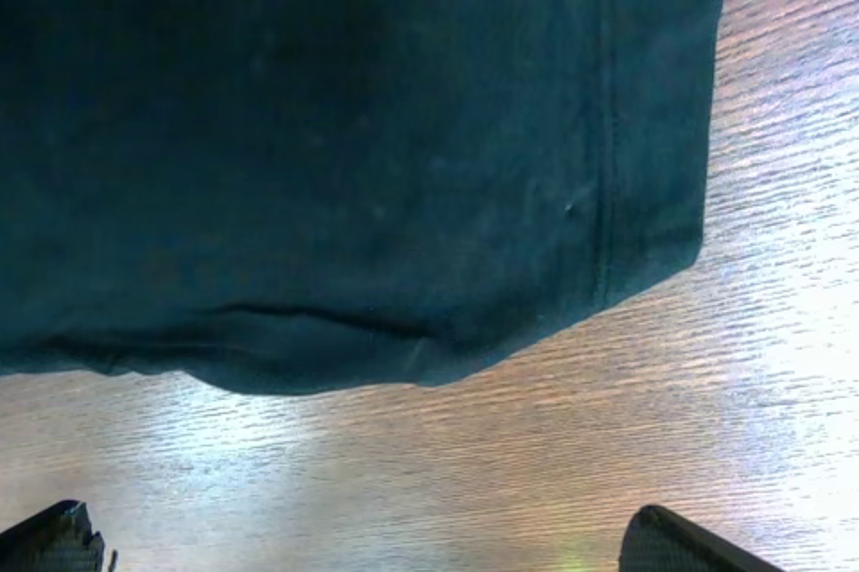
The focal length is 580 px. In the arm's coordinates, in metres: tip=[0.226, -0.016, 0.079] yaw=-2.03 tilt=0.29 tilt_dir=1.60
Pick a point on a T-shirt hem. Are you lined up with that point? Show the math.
T-shirt hem: pixel (653, 182)
Going straight down, the gripper lands at: (440, 283)
Offset right in the image: about 0.048 m
Offset up in the image: about 0.034 m
Image right, in the arm's axes = (cos(yaw), sin(yaw)) = (cos(-2.03), sin(-2.03)) = (-0.443, -0.896)
Image up, in the arm's axes = (-sin(yaw), cos(yaw)) = (0.896, -0.443)
Move = offset right * image right + offset up * image up = 0.048 * (-0.443, -0.896) + 0.034 * (0.896, -0.443) = (0.009, -0.058) m
New position = tip + move = (0.226, -0.016) + (0.009, -0.058) = (0.235, -0.074) m
Distance to move = sqrt(0.009^2 + (-0.058)^2) = 0.059 m
Lined up (within 0.02 m)? 0.059 >= 0.02, so no
